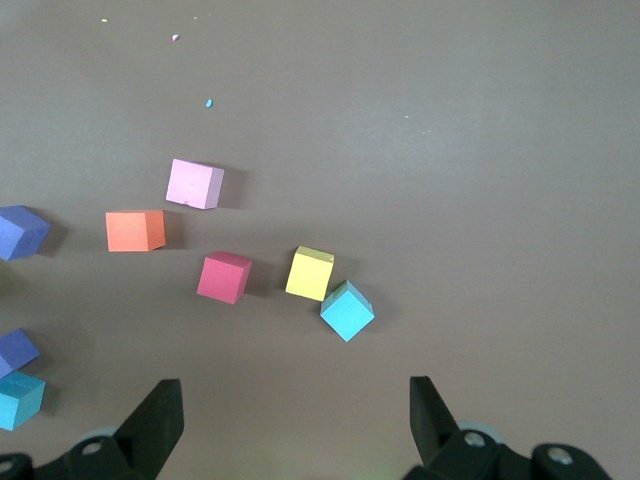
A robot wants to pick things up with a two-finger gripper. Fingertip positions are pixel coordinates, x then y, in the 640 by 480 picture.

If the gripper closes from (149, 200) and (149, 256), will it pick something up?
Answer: Yes

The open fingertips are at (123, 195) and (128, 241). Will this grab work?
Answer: No

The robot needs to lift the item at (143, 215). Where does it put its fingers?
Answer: [[140, 206], [141, 252]]

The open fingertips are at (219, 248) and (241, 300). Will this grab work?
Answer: Yes

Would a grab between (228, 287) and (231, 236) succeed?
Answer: No

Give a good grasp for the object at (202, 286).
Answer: [[212, 250], [246, 296]]

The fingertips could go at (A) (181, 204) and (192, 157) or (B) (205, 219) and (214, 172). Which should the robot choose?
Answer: A

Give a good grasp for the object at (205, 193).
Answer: [[183, 156], [197, 210]]

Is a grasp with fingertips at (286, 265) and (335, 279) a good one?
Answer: Yes

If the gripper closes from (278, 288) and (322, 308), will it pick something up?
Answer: No

